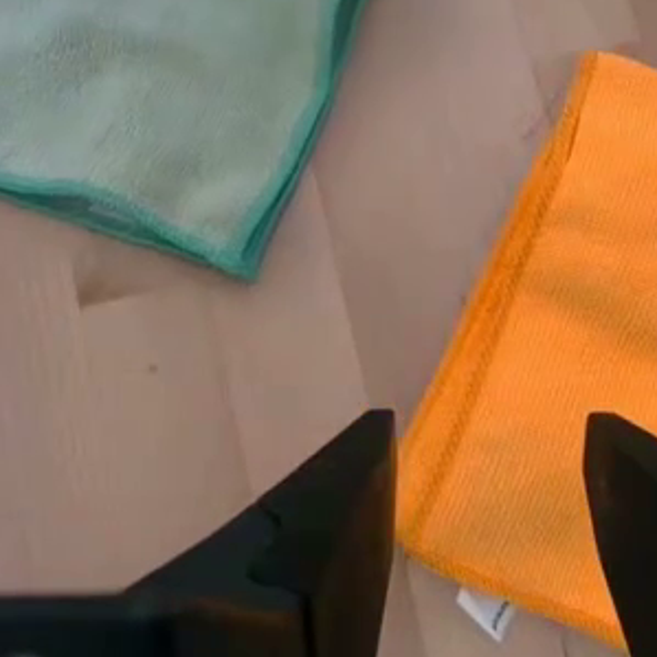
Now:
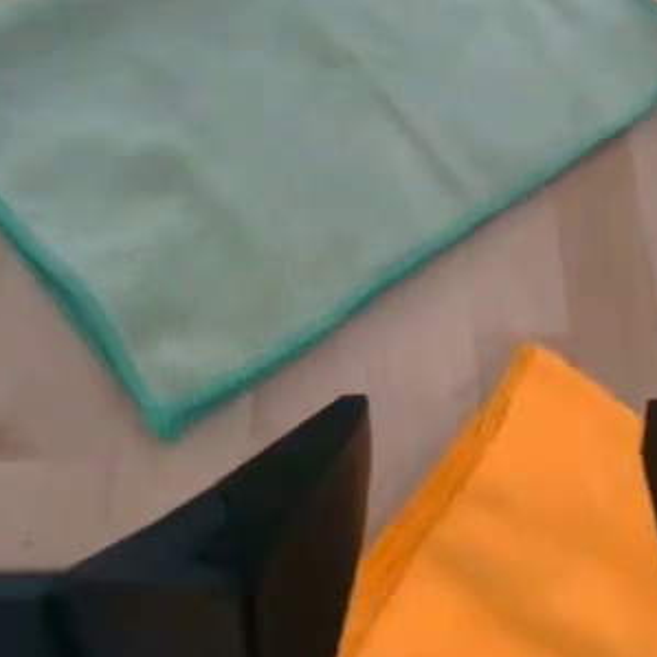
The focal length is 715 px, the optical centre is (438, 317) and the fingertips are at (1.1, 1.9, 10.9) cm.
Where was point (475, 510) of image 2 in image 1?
[565, 233]
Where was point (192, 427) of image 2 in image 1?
[262, 248]
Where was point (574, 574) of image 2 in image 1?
out of view
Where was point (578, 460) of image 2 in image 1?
out of view
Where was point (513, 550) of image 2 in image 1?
[615, 264]
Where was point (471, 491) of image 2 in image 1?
[556, 216]
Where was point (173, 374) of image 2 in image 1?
[219, 217]
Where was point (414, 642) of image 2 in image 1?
[533, 375]
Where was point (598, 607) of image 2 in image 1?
out of view
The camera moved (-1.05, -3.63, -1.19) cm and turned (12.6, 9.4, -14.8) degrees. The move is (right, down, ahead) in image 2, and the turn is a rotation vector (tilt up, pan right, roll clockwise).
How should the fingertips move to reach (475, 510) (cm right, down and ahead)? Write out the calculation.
Match in image 1: (565, 233)
Lens distortion: small
Without the rotation = (565, 233) rotated by (-12.6, -9.4, 14.8) degrees = (444, 409)
Disparity in y = 409 − 510 = -101 px
Pixels from centre = 409 − 317 = 92 px
Depth = (focal length × move down − pixels from centre × move ahead) ÷ disparity = (715 × (-3.63) − 92 × (-1.19)) ÷ (-101) = (-2595.45 − (-109.48)) ÷ (-101) = -2485.97 ÷ (-101) = 24.6 cm
Right of the camera = (x − centre x) × depth ÷ focal length = (475 − 438) × 24.6 ÷ 715 = 1.3 cm
Down from the camera = (y − centre y) × depth ÷ focal length = (510 − 317) × 24.6 ÷ 715 = 6.6 cm
From the fingertips = (right, down, depth) − fingertips = (1.3, 6.6, 24.6) − (1.1, 1.9, 10.9) = (0.2, 4.7, 13.7) cm
Between the fingers? no
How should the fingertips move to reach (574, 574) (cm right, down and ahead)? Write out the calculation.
Match in image 1: out of view, so can't triangulate
Depth by eye ≈ 24.8 cm
Right of the camera = (x − centre x) × depth ÷ focal length = (574 − 438) × 24.8 ÷ 715 = 4.7 cm
Down from the camera = (y − centre y) × depth ÷ focal length = (574 − 317) × 24.8 ÷ 715 = 8.9 cm
From the fingertips = (right, down, depth) − fingertips = (4.7, 8.9, 24.8) − (1.1, 1.9, 10.9) = (3.6, 7.0, 13.9) cm
Between the fingers? no
